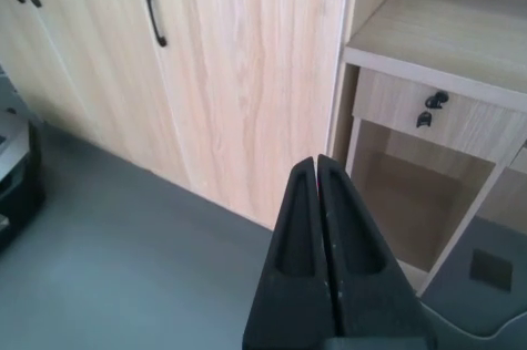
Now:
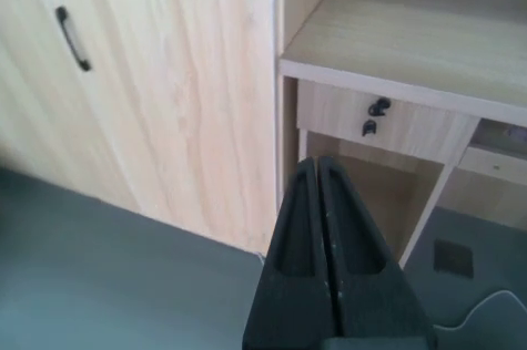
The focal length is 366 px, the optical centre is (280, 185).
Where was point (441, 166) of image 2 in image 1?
[491, 166]
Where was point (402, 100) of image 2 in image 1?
[461, 94]
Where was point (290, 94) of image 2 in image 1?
[350, 81]
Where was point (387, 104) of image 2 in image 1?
[445, 98]
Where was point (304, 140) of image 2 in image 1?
[357, 128]
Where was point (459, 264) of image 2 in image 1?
[497, 276]
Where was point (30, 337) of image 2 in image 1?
[81, 287]
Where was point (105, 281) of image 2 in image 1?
[151, 247]
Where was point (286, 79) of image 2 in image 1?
[349, 66]
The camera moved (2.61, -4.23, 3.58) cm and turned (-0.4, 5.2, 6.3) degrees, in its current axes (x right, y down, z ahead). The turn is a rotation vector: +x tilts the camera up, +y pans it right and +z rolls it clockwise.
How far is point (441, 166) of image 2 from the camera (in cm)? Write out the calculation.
Same point in image 1: (491, 166)
Lens distortion: small
Corrected for the turn = (491, 166) rotated by (0.4, -5.2, -6.3) degrees = (446, 144)
Shift in y = 144 - 166 = -22 px
Pixels from centre = 144 - 185 = -41 px
Depth = (focal length × move down - pixels from centre × move ahead) / shift = (366 × (-4.23) - (-41) × 3.58) / (-22) = (-1548.18 - (-146.78)) / (-22) = -1401.4 / (-22) = 63.7 cm
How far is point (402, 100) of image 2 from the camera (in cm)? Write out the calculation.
Same point in image 1: (461, 94)
Lens distortion: small
Corrected for the turn = (461, 94) rotated by (0.4, -5.2, -6.3) degrees = (411, 78)
Shift in y = 78 - 100 = -22 px
Pixels from centre = 78 - 185 = -107 px
Depth = (focal length × move down - pixels from centre × move ahead) / shift = (366 × (-4.23) - (-107) × 3.58) / (-22) = (-1548.18 - (-383.06)) / (-22) = -1165.12 / (-22) = 53.0 cm
